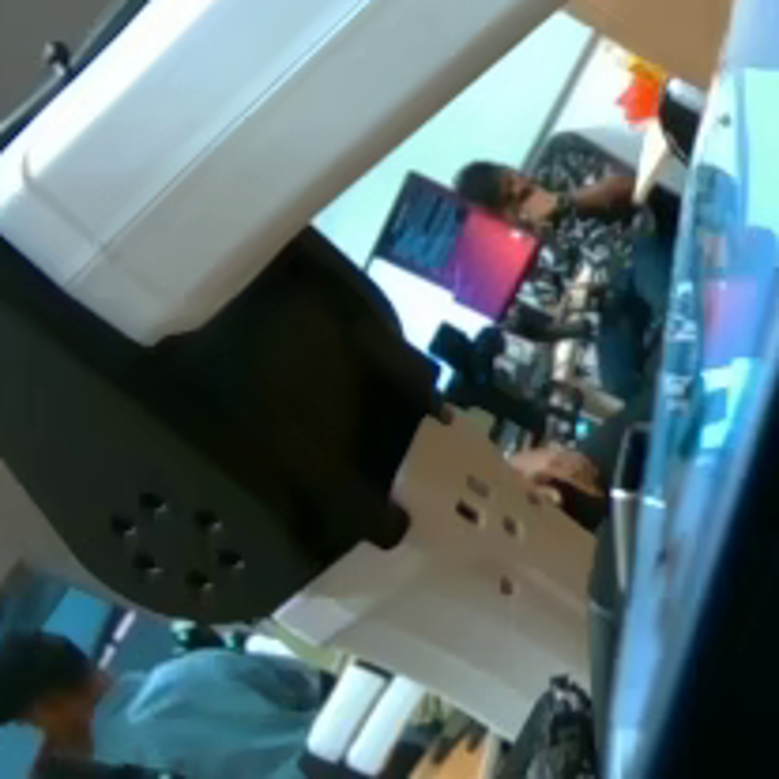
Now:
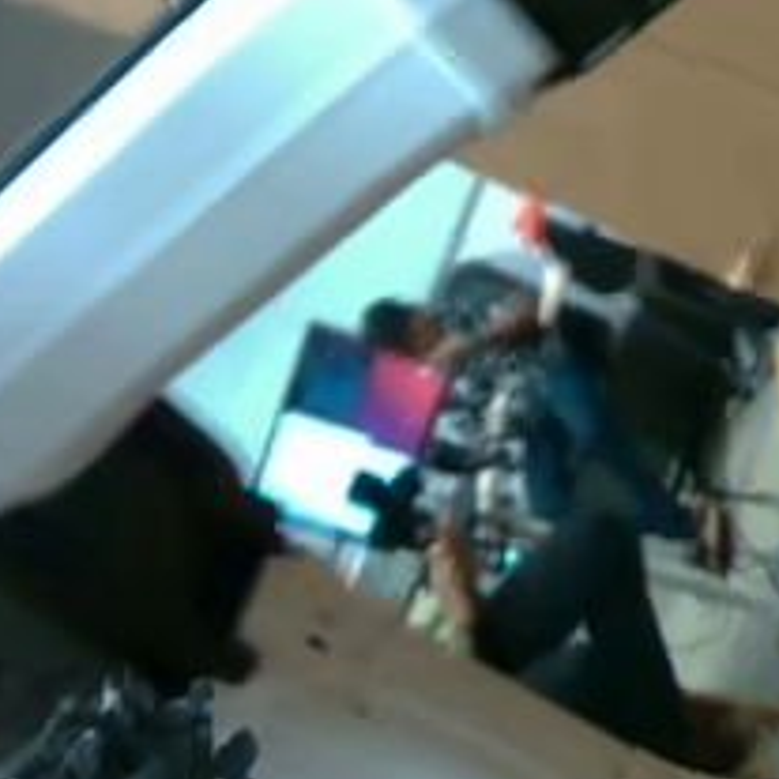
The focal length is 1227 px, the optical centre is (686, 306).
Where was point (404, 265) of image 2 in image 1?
[504, 128]
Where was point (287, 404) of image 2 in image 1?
[377, 251]
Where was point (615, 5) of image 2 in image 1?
moved
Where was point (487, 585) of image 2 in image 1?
[556, 453]
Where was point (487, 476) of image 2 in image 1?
[565, 345]
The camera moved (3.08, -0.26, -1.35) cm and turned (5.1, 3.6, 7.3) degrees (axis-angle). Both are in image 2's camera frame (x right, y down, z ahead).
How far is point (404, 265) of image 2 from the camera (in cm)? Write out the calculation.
Match in image 1: (504, 128)
Lens distortion: small
Without the rotation = (504, 128) rotated by (-5.1, -3.6, -7.3) degrees = (412, 266)
Shift in x = 412 - 404 = 8 px, too small to triangulate
Depth ≈ 377.8 cm
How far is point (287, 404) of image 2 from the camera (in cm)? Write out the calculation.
Match in image 1: (377, 251)
Lens distortion: small
Without the rotation = (377, 251) rotated by (-5.1, -3.6, -7.3) degrees = (296, 406)
Shift in x = 296 - 287 = 9 px, too small to triangulate
Depth ≈ 254.3 cm
